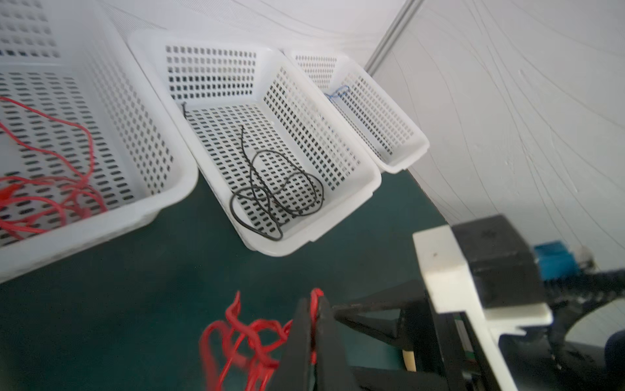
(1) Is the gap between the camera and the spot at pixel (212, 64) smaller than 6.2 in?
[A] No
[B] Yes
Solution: A
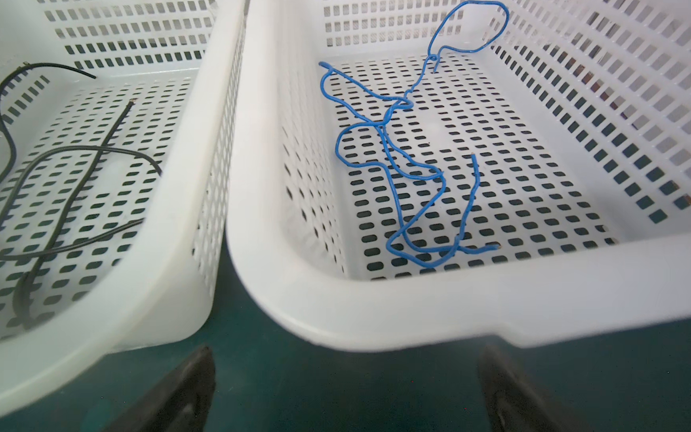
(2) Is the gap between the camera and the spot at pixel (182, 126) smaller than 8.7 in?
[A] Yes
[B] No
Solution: A
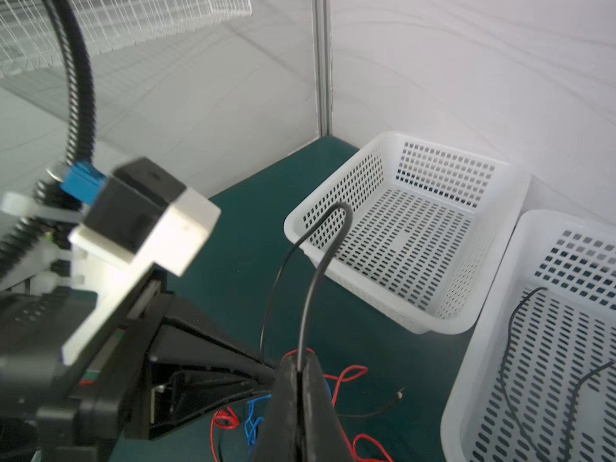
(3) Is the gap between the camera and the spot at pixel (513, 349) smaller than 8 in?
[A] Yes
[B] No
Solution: B
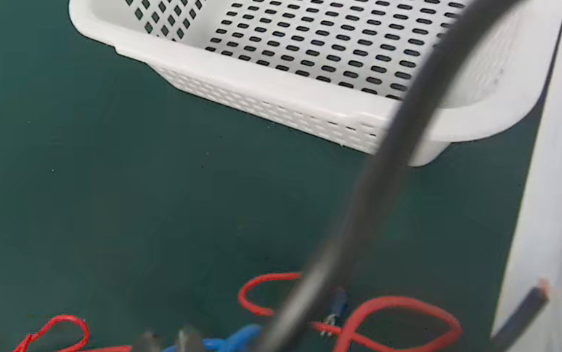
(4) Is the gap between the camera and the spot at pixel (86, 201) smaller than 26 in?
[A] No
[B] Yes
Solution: B
